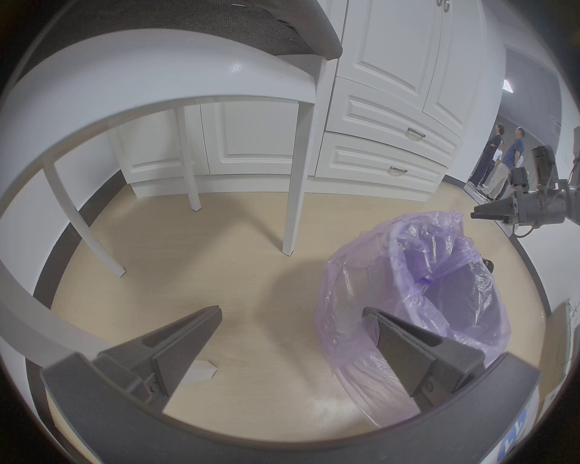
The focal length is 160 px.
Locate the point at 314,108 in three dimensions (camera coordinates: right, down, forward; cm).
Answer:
(3.4, -17.5, 18.4)

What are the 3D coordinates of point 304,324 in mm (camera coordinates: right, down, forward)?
(32, 195, 303)

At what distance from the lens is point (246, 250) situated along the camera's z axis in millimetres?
423

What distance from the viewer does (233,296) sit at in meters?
0.329

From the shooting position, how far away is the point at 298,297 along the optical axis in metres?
0.346

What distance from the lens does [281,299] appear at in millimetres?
338

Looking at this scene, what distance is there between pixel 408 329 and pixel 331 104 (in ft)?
1.885

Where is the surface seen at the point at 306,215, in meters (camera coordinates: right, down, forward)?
(0.060, -0.063, 0.559)

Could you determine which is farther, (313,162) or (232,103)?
(313,162)

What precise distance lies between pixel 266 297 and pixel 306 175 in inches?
10.68

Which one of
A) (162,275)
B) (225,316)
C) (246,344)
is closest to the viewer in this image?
(246,344)

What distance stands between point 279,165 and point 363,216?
38.3 centimetres

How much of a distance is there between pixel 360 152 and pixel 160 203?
0.825 meters

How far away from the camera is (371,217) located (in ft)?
1.955

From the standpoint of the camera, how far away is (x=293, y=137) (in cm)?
47.9

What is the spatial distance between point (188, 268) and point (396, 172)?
885 millimetres

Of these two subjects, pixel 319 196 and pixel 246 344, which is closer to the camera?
pixel 246 344

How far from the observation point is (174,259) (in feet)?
1.215

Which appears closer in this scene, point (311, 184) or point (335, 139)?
point (335, 139)

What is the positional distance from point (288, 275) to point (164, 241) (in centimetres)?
39.3

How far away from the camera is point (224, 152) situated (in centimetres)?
48.0

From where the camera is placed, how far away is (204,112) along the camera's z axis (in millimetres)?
369

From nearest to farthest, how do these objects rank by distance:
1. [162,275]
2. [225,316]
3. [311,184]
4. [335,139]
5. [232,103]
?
1. [225,316]
2. [162,275]
3. [232,103]
4. [335,139]
5. [311,184]
